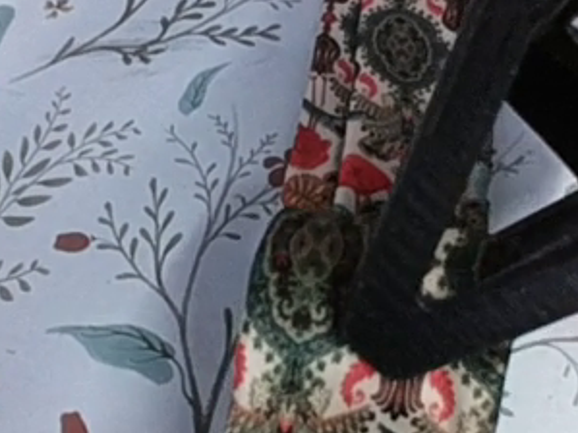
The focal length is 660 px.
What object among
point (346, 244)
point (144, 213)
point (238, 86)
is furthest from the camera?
point (238, 86)

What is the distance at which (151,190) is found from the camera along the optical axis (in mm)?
175

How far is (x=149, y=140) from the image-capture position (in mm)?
184

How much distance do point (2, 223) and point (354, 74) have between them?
0.110 metres

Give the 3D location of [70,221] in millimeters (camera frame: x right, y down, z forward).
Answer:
(-58, 1, 168)

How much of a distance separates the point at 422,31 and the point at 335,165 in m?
0.064

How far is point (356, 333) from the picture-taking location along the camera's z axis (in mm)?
109

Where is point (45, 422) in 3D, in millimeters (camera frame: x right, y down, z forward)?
(-56, 47, 140)

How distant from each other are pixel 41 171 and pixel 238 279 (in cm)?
6.4

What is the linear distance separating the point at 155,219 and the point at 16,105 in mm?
60

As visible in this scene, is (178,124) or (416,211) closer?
(416,211)

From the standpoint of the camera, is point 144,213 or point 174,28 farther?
point 174,28

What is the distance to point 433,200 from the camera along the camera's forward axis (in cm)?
10.1

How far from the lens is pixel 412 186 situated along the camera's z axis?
0.101 meters

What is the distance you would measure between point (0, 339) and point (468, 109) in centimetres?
12.1

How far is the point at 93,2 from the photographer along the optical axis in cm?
21.2

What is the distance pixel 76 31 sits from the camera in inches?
8.04

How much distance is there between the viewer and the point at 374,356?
109 mm

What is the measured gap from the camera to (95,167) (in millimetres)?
178

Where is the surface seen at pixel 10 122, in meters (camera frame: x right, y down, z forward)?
(-0.083, -0.027, 0.183)

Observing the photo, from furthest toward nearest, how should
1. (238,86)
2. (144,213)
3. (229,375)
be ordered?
1. (238,86)
2. (144,213)
3. (229,375)

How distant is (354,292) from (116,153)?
9.9 centimetres
